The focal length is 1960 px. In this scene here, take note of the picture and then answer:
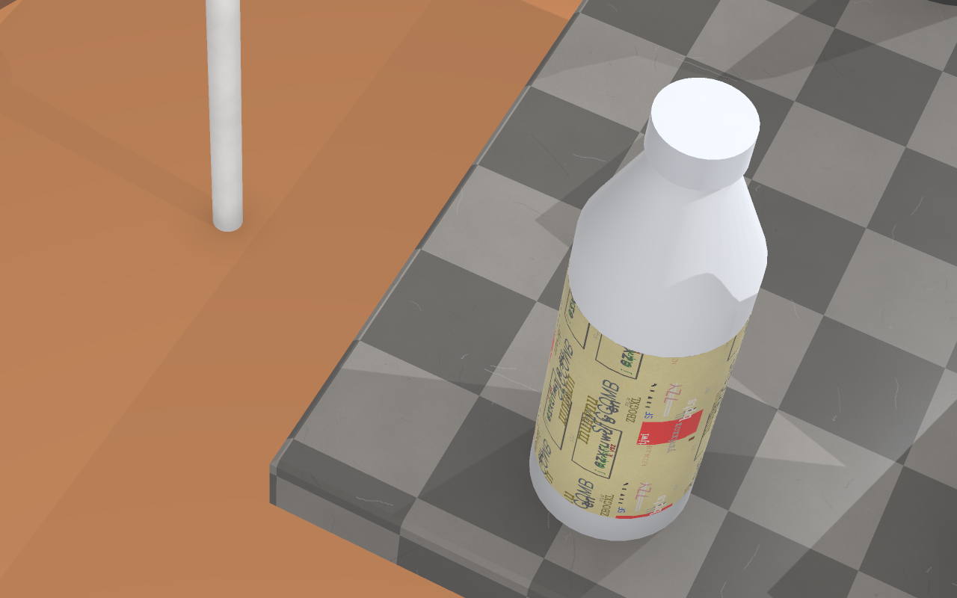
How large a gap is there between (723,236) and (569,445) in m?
0.110

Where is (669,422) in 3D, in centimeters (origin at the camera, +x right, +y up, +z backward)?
(5.9, -3.8, -60.7)

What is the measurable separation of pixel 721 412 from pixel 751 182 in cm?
11.0

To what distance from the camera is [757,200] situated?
2.494ft

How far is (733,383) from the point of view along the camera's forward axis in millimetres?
707

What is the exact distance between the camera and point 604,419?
61.0 cm

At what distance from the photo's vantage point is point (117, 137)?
1886mm

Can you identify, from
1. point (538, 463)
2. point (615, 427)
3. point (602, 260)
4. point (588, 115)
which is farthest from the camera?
point (588, 115)

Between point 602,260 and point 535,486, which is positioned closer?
point 602,260

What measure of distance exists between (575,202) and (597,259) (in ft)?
0.613

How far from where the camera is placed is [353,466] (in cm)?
67.3

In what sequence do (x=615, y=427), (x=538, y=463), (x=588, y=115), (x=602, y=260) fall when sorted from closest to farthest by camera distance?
(x=602, y=260) < (x=615, y=427) < (x=538, y=463) < (x=588, y=115)

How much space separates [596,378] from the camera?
1.958 feet

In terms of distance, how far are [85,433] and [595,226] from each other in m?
1.185

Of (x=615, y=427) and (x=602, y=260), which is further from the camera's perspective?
(x=615, y=427)

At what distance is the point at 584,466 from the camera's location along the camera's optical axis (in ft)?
2.080

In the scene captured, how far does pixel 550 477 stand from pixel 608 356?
0.083 m

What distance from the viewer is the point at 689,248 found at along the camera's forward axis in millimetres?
551

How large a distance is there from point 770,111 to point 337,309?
1032 mm

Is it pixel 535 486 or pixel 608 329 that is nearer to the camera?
pixel 608 329

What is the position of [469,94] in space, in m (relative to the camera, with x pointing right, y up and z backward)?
(-0.009, 0.204, -1.960)

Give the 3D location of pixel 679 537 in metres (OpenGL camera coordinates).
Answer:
(0.069, -0.081, -0.667)

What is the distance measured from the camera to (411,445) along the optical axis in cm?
67.9
